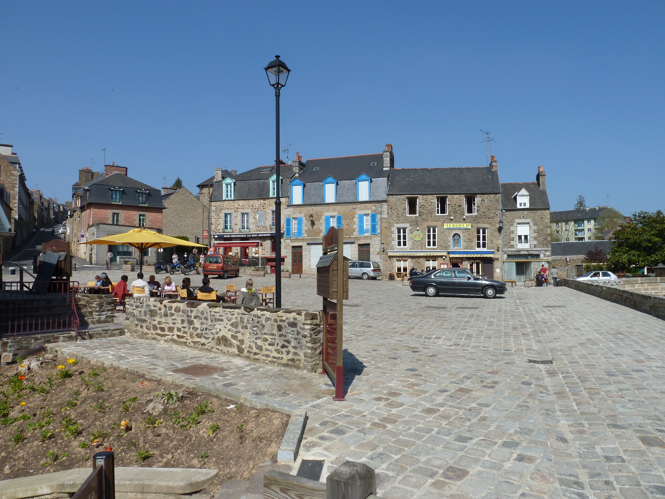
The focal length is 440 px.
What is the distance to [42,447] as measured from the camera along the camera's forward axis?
5.02m

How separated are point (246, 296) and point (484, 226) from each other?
2766cm

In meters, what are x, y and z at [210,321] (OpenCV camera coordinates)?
(-2.14, 1.25, 7.68)

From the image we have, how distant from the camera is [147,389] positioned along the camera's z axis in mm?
5945

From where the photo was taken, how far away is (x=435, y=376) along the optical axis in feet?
20.8

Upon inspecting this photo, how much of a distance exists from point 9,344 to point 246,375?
5.11 metres

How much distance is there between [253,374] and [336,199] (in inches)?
1201

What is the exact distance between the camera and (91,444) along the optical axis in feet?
16.2

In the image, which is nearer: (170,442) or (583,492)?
(583,492)

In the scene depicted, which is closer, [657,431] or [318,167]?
[657,431]

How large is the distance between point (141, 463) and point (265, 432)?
1.29 m

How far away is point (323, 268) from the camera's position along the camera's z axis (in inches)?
230

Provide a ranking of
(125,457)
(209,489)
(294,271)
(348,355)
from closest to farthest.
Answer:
(209,489) < (125,457) < (348,355) < (294,271)

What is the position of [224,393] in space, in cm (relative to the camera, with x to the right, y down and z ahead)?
(-132, 175, 534)

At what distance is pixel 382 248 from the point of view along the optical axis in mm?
34562

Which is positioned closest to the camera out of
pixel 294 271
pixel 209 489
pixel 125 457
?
pixel 209 489

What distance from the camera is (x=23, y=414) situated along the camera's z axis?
18.9ft

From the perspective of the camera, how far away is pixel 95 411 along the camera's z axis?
562 centimetres

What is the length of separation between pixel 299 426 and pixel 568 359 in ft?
18.0

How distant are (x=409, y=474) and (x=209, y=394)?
9.57 feet

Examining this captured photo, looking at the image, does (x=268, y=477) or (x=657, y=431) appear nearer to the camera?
(x=268, y=477)

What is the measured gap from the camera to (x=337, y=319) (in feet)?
17.5

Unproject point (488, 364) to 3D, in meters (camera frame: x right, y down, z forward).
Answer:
(2.53, 1.87, 7.14)
